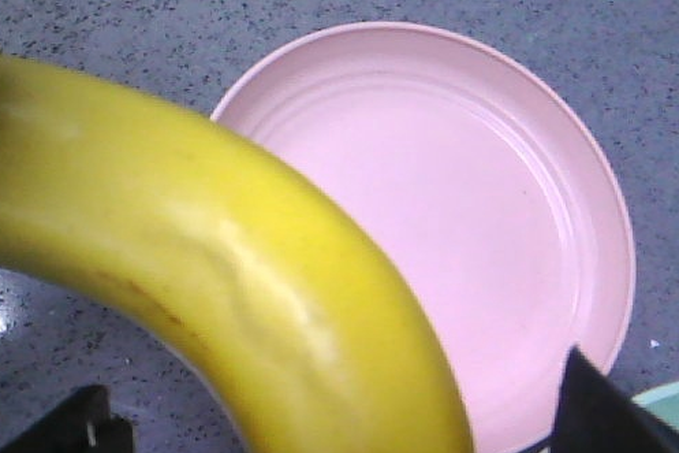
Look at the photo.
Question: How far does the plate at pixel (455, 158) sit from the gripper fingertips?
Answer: Approximately 228 mm.

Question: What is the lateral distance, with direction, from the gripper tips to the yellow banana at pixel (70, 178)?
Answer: It's 44 mm left.

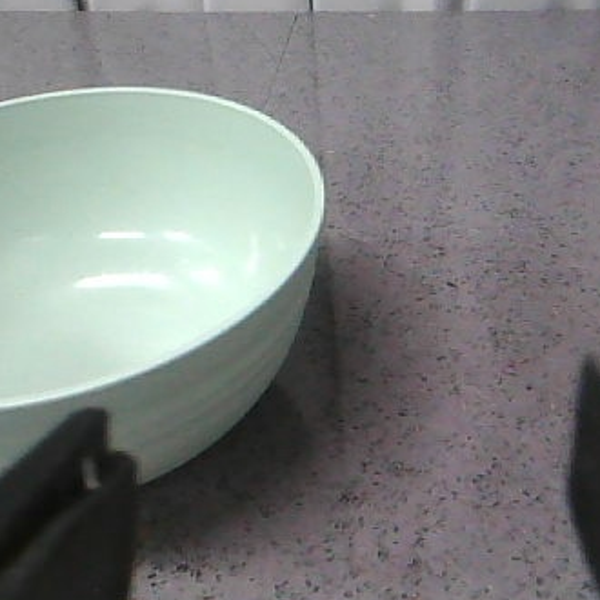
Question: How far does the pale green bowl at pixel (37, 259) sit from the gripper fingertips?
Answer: Approximately 321 mm.

